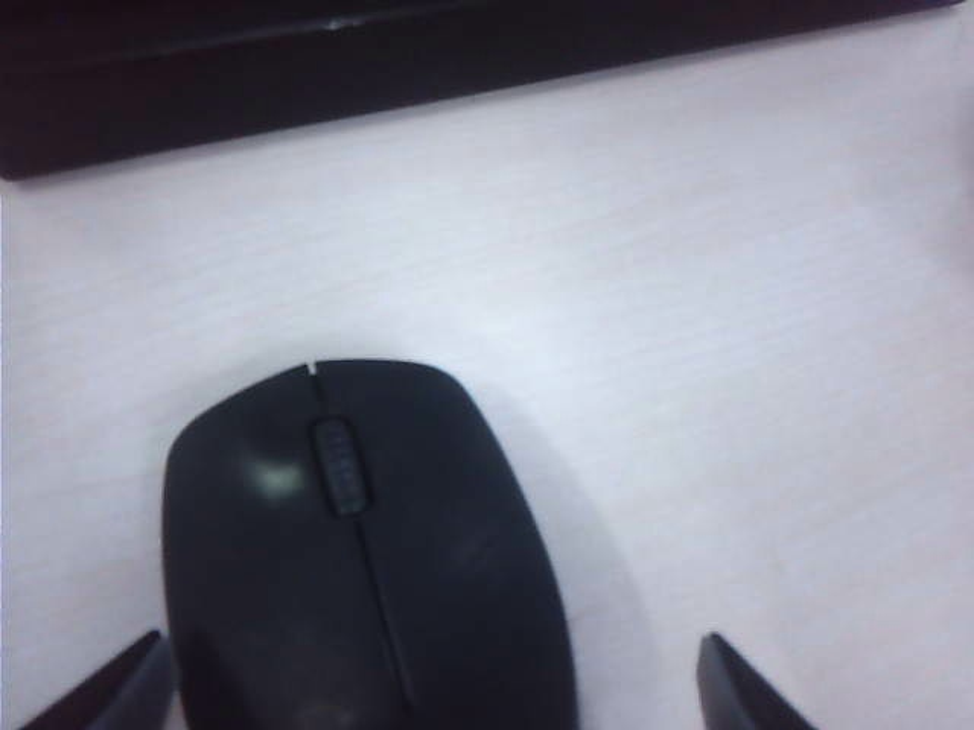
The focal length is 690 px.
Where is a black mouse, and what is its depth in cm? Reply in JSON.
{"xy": [367, 555], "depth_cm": 11.0}
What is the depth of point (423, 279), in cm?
16.2
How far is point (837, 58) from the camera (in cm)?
21.9
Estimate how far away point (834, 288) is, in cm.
18.7
